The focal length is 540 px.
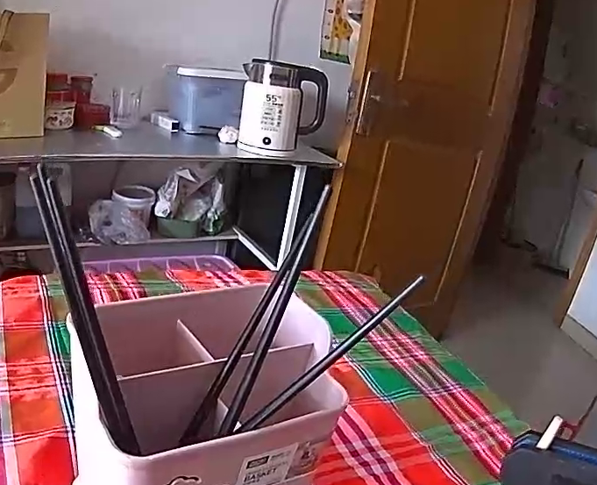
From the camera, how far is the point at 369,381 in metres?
0.54

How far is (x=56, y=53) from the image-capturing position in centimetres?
138.1

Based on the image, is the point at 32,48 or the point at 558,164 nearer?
the point at 32,48

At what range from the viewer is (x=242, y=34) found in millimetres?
1656

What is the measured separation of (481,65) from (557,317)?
180.9 cm

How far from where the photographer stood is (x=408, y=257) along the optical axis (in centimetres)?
183.1

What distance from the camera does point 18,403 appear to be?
37.6 cm

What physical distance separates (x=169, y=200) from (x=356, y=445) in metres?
1.24

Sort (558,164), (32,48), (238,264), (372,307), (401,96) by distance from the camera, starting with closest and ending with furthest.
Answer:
(372,307) < (32,48) < (401,96) < (238,264) < (558,164)

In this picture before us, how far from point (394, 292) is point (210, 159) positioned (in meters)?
0.90

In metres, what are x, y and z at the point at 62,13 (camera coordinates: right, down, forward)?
(-0.609, -0.695, 1.351)

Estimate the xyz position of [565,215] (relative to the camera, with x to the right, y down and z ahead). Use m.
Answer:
(2.121, -0.335, 3.906)

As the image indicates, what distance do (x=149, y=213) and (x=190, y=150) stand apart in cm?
35.6

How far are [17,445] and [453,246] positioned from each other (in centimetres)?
184.7

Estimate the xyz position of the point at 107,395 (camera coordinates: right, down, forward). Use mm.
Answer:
(-89, 71, 234)

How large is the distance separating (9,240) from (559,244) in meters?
3.86

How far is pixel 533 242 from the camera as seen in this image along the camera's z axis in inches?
149.68

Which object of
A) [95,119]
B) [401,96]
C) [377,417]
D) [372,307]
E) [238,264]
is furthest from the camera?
[238,264]

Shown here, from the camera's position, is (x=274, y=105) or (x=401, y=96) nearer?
(x=274, y=105)

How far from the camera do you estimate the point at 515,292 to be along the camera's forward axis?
318.8 cm

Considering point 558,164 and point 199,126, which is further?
point 558,164

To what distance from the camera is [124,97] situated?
143.3cm

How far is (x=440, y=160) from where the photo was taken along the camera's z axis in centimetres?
172.9
